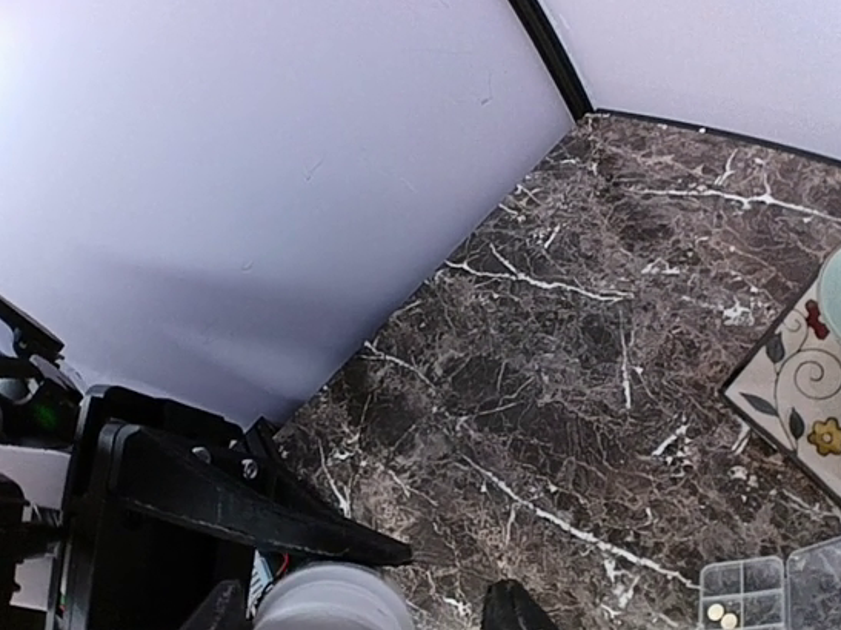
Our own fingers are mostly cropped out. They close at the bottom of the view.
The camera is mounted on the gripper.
Prompt: What is the fingertip distance to the flowered plate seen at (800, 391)? Tell me briefly.
Response: About 42.7 centimeters from the flowered plate.

